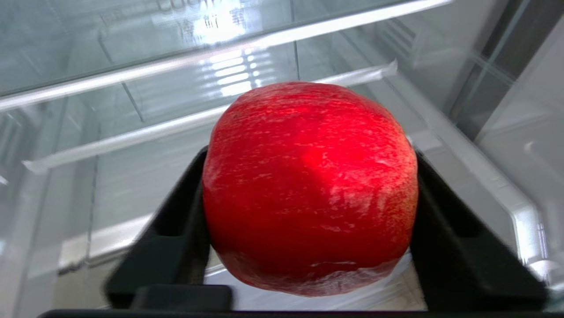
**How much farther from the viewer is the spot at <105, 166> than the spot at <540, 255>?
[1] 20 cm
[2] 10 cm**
2

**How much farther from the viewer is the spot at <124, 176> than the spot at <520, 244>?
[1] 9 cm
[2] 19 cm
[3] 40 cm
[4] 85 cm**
1

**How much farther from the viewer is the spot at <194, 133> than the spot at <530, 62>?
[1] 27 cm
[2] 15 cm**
2

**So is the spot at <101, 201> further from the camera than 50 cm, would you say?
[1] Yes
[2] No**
2

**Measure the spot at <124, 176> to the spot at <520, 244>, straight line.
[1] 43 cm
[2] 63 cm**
1

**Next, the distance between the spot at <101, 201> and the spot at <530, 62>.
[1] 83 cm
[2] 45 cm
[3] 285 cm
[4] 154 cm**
2

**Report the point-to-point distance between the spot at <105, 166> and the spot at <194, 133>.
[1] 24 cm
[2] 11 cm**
2

